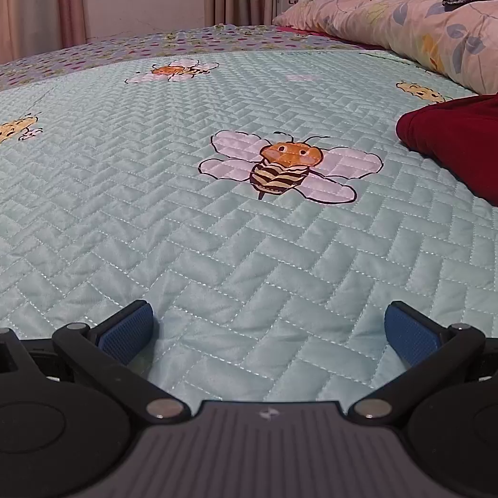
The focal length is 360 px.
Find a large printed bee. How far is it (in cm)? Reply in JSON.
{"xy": [282, 167], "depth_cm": 25.5}
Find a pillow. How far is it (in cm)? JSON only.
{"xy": [482, 45], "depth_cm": 47.2}
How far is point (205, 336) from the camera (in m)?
0.132
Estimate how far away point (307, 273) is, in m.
0.164
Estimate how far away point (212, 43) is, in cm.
91.2
